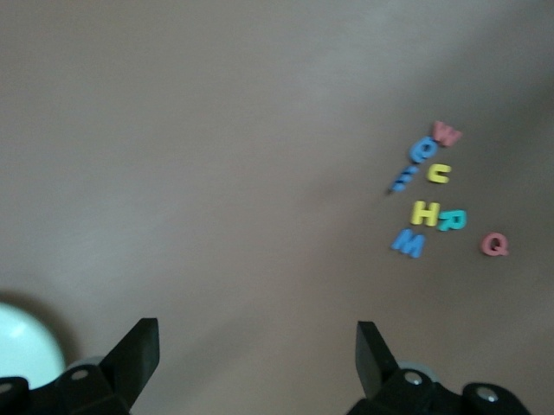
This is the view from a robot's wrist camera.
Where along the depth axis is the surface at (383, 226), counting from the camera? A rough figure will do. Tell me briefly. About 450 mm from the camera.
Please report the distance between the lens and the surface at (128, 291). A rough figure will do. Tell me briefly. 444 mm, roughly.
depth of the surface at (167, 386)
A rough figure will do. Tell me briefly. 466 mm, roughly.
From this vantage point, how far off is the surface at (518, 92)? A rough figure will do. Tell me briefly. About 436 mm from the camera.
